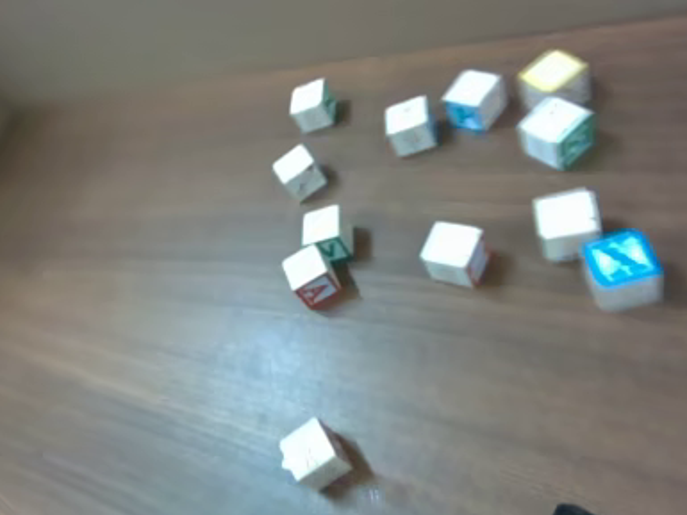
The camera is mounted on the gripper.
**Would a ruler show the pale cube at (x=411, y=134) as wider than 20 mm? Write 1 for yes and 0 for no.**
1

**Straight-line distance, the pale cube at (x=411, y=134) to the horse cube at (x=559, y=125), in millimeters?**
Looks like 110 mm.

